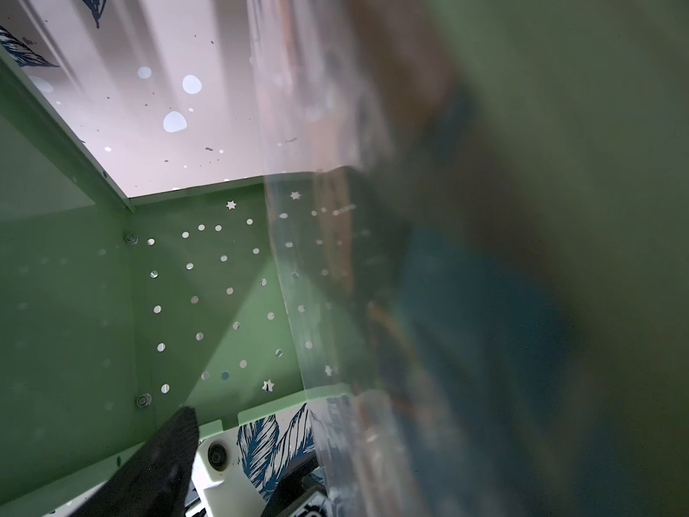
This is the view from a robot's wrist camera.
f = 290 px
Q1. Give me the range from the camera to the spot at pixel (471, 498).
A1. Roughly 8.1cm.

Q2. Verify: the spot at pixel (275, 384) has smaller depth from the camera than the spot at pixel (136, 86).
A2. Yes.

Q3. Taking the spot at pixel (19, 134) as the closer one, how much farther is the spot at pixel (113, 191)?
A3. Roughly 8.3cm.

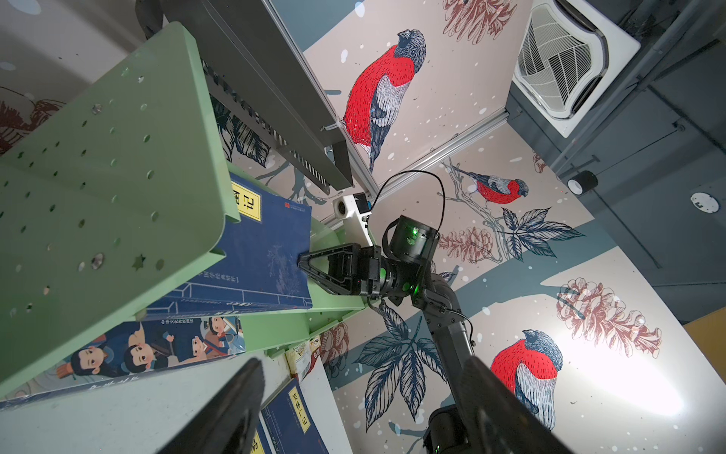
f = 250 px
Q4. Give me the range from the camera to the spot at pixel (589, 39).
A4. Roughly 169.0cm.

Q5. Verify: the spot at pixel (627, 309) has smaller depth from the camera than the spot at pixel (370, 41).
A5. No.

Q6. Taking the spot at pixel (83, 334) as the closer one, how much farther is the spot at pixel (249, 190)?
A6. Roughly 13.8cm.

